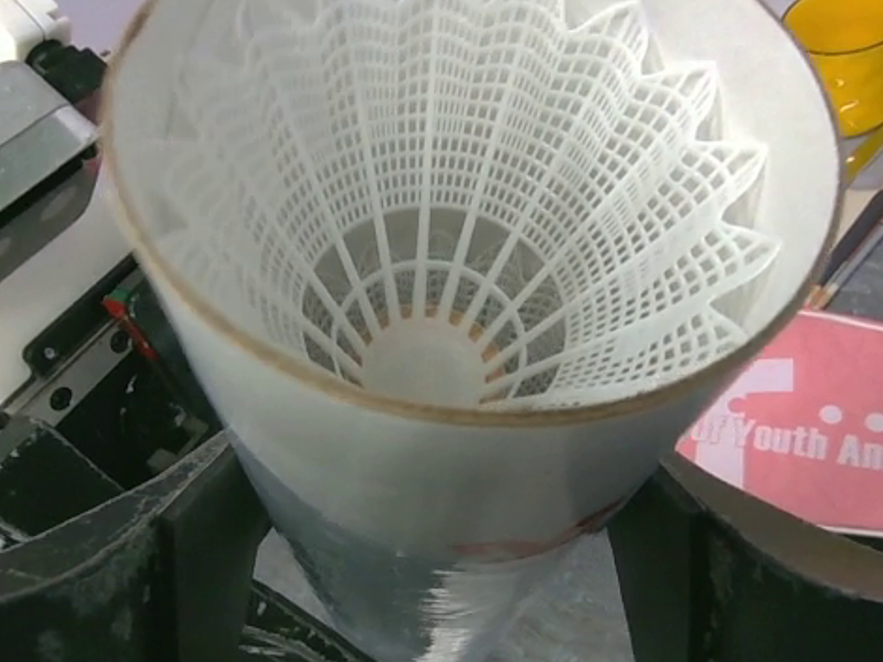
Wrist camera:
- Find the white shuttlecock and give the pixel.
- [449, 200]
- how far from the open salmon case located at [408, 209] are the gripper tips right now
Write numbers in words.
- Open salmon case not found.
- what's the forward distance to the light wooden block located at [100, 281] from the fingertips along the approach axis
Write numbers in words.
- Not found.
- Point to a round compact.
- Not found.
